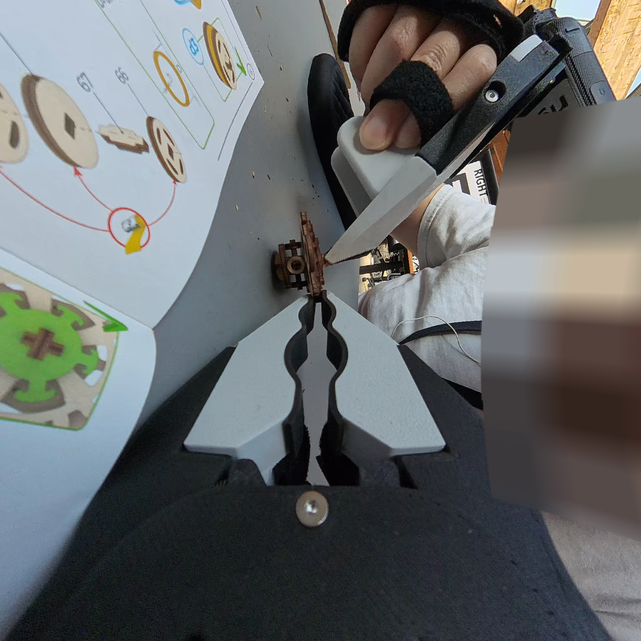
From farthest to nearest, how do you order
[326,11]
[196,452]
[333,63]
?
[326,11]
[333,63]
[196,452]

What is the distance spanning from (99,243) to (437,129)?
0.145 m

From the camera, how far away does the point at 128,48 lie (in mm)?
75

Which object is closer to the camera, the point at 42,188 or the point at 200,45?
the point at 42,188

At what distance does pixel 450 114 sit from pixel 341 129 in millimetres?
51

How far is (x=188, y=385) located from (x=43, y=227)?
0.049 m

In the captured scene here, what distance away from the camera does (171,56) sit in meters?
0.090

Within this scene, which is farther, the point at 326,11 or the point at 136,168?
the point at 326,11

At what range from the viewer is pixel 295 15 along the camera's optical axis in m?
0.212

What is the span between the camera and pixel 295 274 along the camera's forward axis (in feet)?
0.478

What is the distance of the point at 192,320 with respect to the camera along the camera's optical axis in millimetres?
92

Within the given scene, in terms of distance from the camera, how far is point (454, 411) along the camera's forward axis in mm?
72

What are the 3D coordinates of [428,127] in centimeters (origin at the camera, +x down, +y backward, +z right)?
(-9.1, -12.8, 5.1)

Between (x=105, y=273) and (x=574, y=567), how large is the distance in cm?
36.6

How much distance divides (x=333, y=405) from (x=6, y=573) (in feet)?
0.218

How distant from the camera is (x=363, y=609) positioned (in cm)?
4.0

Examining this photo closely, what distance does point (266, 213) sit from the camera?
14.5 cm

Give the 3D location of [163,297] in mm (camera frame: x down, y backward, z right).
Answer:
(-6, -78, -45)

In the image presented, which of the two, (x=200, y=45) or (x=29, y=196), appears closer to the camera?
(x=29, y=196)

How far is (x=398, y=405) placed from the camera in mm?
74

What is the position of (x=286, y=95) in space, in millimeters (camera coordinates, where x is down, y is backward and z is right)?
(-151, -183, -23)

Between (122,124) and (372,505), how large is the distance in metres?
0.107

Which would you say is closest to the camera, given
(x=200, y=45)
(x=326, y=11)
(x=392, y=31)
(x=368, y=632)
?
(x=368, y=632)
